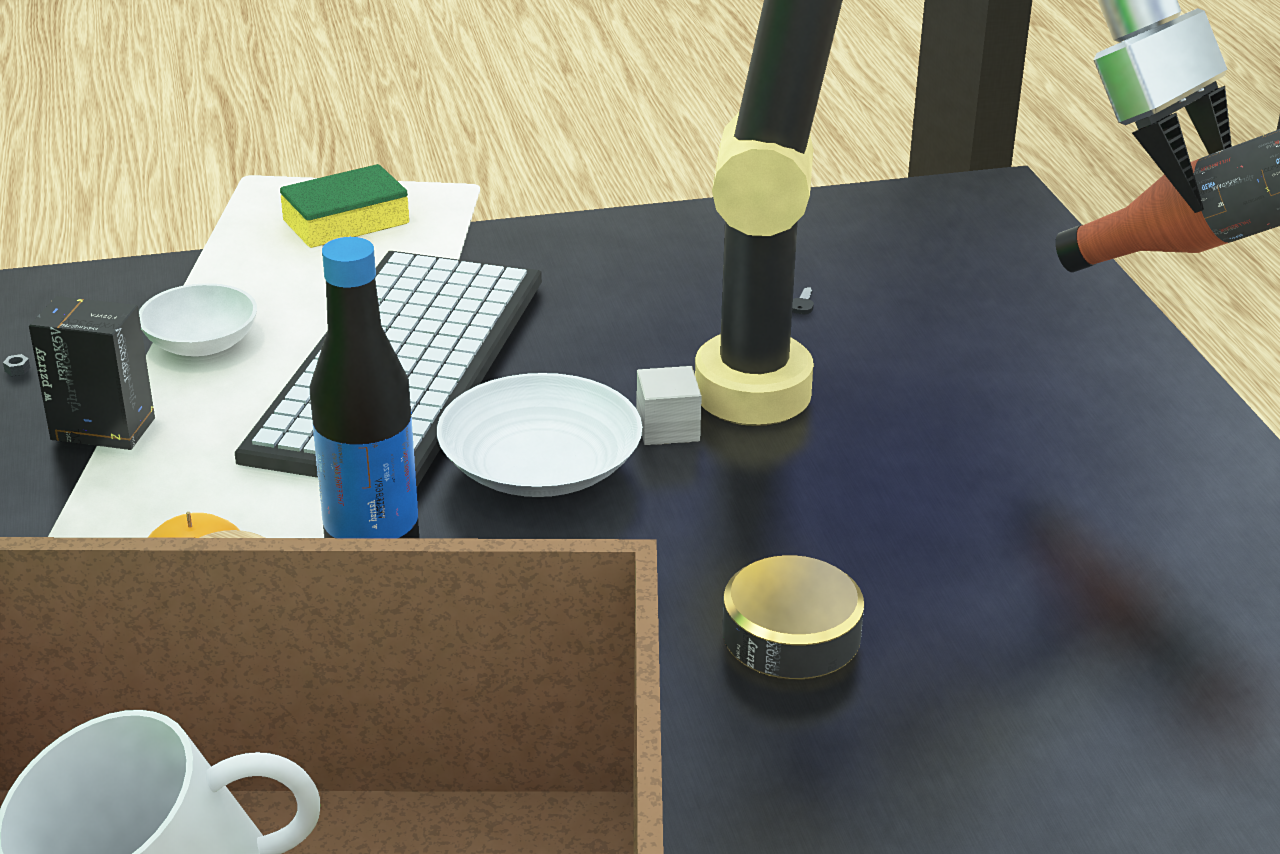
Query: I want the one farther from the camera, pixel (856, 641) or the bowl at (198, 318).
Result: The bowl at (198, 318).
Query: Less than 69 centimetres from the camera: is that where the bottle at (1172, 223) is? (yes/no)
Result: No.
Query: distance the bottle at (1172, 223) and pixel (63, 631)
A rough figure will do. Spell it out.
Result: Seventy-five centimetres.
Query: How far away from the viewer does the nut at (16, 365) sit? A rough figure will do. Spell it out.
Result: One hundred forty-four centimetres.
